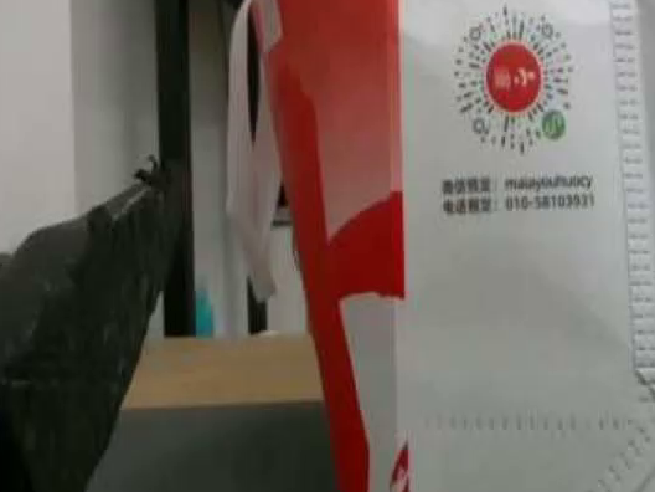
Query: Find the depth of the point at (509, 440). Reply in plain English.
Result: Seen from the camera, the point at (509, 440) lies at a depth of 22 centimetres.
Query: how far away is the point at (67, 126) from the camera in this shot
Reply in plain English.
Result: From where the picture was taken, the point at (67, 126) is about 87 centimetres away.
Query: How far is the point at (509, 440) away from the point at (67, 126)? Reply in plain English.
Result: The real-world distance between the point at (509, 440) and the point at (67, 126) is approximately 80 centimetres.
Query: Looking at this photo, is the point at (248, 75) farther from the camera than the point at (49, 157)? Yes or no?
Result: No
Query: Say the depth of the point at (243, 421). Reply in plain English.
Result: Seen from the camera, the point at (243, 421) lies at a depth of 57 centimetres.
Query: Straight-line distance, the point at (49, 157) to the point at (620, 283)? Reply in plain English.
Result: The actual distance between the point at (49, 157) and the point at (620, 283) is close to 83 centimetres.
Query: How far off is the point at (490, 112) from whoever took this picture? Reply in plain English.
Result: The point at (490, 112) appears at a camera distance of 23 centimetres.
Query: What's the distance to the point at (620, 283) from the camera position? Reply in plain English.
Result: The distance from the camera to the point at (620, 283) is 22 centimetres.
